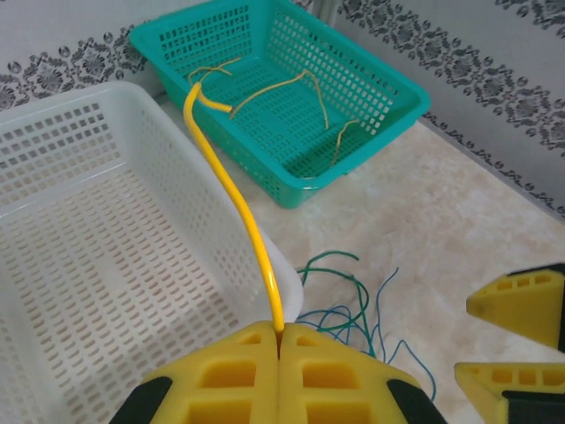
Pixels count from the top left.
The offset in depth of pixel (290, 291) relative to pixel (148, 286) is -9 centimeters.
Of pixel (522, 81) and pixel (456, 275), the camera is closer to pixel (456, 275).
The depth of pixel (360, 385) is 6 centimeters.
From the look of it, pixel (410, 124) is 43 centimeters from the camera.
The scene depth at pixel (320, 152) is 52 centimeters.
